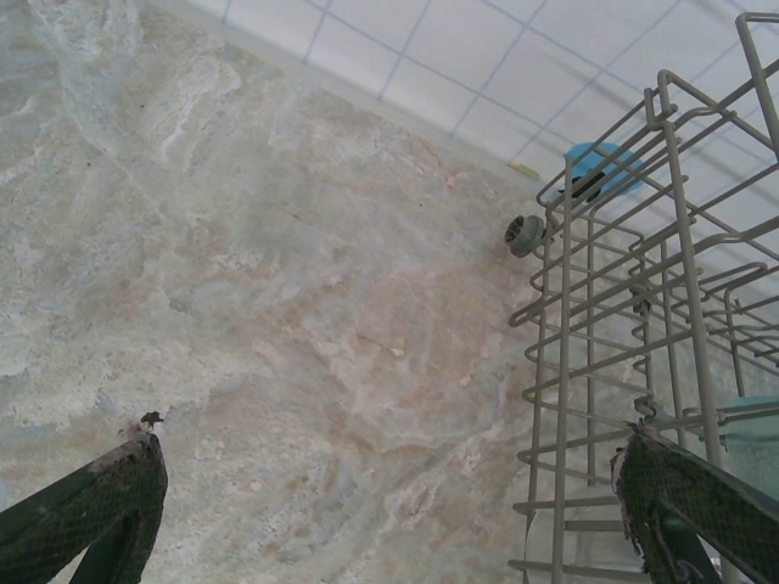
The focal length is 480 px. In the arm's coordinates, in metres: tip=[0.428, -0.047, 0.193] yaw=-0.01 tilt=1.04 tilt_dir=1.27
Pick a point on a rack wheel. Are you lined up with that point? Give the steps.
Rack wheel: pixel (527, 234)
Where the gripper would land if it went straight down: (240, 514)
Gap right in the image ~ 0.187 m
Gap up in the image ~ 0.202 m
Image right, in the arm's axes = (cos(yaw), sin(yaw)) = (cos(-0.01), sin(-0.01)) = (1.000, -0.010)
Image up, in the arm's axes = (-sin(yaw), cos(yaw)) = (0.010, 1.000)
Move = gap right * image right + gap up * image up = 0.187 * (1.000, -0.010) + 0.202 * (0.010, 1.000) = (0.189, 0.200) m
New position = tip + move = (0.428, -0.047) + (0.189, 0.200) = (0.617, 0.153) m
Length of the move = sqrt(0.189**2 + 0.200**2) = 0.275 m
Lined up (within 0.02 m)? 0.275 >= 0.02, so no
